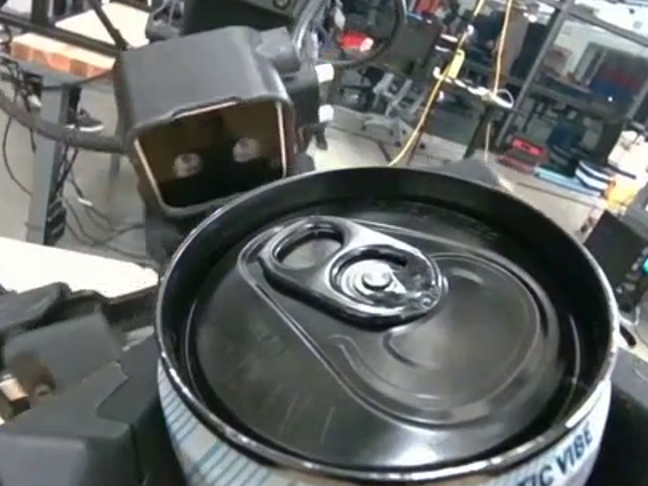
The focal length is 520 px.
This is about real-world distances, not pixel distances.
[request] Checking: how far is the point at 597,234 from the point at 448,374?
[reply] 145.7 inches.
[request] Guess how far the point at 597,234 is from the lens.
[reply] 131.2 inches.
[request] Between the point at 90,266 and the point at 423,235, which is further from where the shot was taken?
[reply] The point at 90,266.
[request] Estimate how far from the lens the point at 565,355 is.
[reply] 2.8 inches.
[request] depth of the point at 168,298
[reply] 3.0 inches.
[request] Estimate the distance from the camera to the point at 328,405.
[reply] 2.5 inches.
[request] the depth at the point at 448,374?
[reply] 2.6 inches.
